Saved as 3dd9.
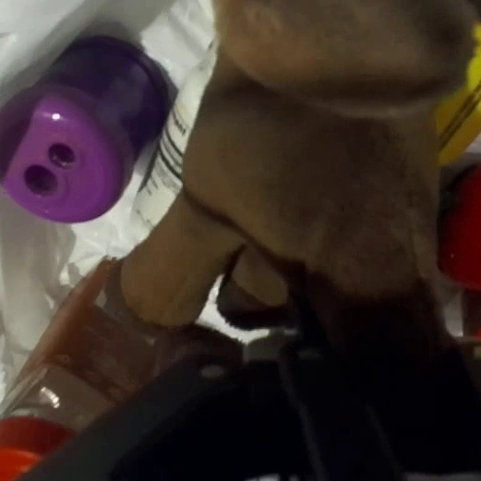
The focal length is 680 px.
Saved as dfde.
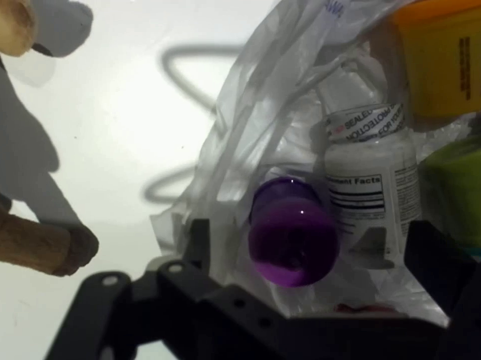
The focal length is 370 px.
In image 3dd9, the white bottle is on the left.
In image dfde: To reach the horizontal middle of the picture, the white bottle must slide left.
